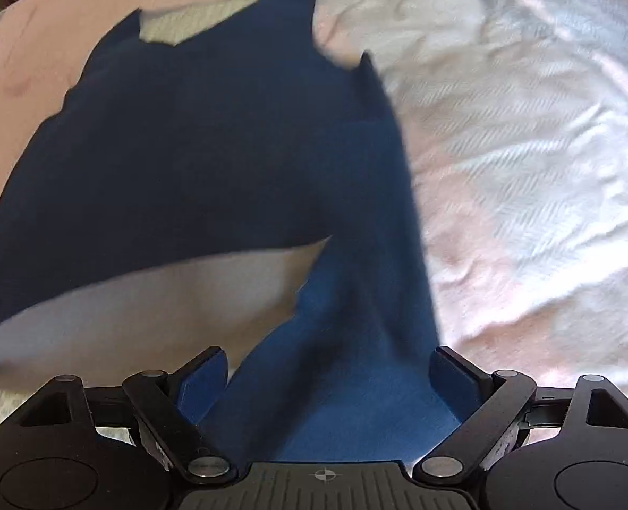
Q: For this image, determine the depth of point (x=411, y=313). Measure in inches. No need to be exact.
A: 8
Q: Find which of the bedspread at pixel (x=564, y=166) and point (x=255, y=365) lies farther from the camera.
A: bedspread at pixel (x=564, y=166)
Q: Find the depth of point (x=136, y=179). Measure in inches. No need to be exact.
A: 11
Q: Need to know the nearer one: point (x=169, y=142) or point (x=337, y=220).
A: point (x=337, y=220)
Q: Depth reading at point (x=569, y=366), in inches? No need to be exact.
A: 7
